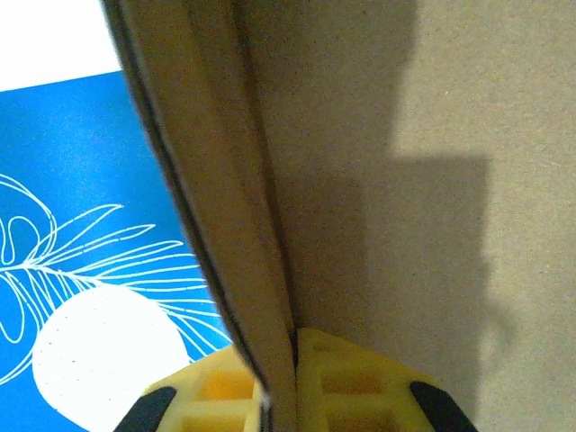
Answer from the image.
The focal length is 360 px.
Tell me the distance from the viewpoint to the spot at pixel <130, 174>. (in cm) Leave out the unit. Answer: 36.8
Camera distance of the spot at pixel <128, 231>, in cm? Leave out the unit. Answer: 37.5
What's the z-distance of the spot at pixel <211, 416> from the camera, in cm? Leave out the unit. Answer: 6.0
